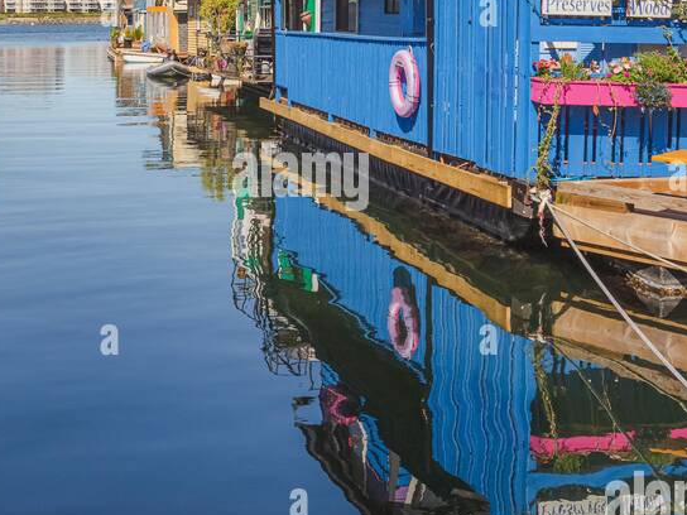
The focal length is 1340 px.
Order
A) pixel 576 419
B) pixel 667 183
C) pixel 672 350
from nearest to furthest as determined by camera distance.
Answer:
pixel 576 419
pixel 672 350
pixel 667 183

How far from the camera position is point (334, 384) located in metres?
11.3

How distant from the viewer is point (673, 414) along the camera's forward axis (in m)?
10.3

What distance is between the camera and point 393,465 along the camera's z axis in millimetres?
9172

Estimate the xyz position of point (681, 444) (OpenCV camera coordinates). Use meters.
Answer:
(2.38, 1.32, 9.60)

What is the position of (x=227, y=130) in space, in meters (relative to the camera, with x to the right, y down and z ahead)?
(-3.11, -3.42, 36.02)

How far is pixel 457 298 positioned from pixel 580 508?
6.44 m

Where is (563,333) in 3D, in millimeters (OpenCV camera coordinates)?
(2110, 731, 12971)

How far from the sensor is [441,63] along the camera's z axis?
1926 cm

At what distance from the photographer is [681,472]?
354 inches

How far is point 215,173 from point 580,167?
11977 mm

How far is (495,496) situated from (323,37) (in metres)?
20.0

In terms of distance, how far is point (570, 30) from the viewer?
1546cm

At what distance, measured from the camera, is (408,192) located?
72.4 feet

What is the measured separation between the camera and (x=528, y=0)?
51.1 feet

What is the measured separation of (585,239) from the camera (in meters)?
14.6

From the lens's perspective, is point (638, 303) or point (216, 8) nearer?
point (638, 303)

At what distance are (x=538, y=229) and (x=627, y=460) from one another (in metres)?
6.67

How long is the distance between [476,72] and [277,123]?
20.3 metres

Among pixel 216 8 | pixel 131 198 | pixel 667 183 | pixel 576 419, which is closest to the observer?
pixel 576 419

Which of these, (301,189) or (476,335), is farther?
(301,189)

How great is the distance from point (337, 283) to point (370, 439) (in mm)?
6094

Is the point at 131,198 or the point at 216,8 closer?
the point at 131,198
